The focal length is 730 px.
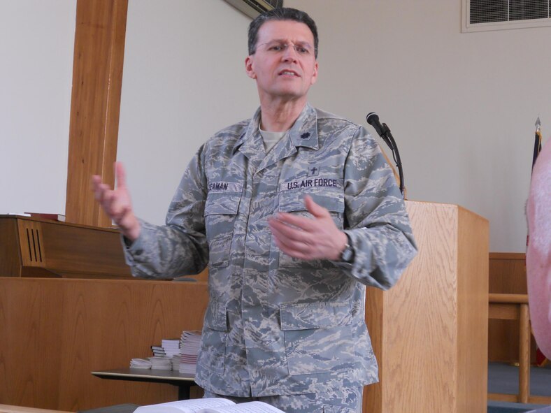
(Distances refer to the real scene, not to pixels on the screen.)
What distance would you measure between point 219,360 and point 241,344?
2.7 inches

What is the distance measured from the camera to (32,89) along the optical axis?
446cm

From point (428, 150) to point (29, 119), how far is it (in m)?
4.08

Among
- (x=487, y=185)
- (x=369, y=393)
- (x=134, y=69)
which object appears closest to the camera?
(x=369, y=393)

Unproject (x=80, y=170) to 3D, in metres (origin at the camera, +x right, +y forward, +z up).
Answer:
(-1.27, 4.74, 0.24)

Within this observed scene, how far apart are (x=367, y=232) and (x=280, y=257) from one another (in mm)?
200

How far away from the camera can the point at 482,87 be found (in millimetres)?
7098

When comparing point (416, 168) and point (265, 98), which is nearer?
point (265, 98)

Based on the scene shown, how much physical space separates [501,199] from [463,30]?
172 centimetres

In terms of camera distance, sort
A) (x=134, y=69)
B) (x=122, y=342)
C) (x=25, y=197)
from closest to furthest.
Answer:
(x=122, y=342)
(x=25, y=197)
(x=134, y=69)

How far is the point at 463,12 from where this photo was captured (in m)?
7.24

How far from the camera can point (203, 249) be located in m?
1.67

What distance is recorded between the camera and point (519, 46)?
277 inches

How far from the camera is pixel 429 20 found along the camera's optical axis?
7340 millimetres

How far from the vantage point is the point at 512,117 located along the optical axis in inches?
275

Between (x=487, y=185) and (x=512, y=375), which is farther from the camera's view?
(x=487, y=185)

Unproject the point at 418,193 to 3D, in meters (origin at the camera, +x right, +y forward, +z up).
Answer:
(1.42, 7.24, 0.13)

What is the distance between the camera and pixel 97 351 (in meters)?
3.04

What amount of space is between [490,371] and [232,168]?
16.5 ft

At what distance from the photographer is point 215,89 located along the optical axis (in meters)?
6.35

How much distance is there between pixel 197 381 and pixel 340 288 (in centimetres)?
37

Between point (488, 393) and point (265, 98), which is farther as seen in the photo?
point (488, 393)

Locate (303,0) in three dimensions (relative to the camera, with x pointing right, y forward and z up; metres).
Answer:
(0.30, 7.86, 2.22)
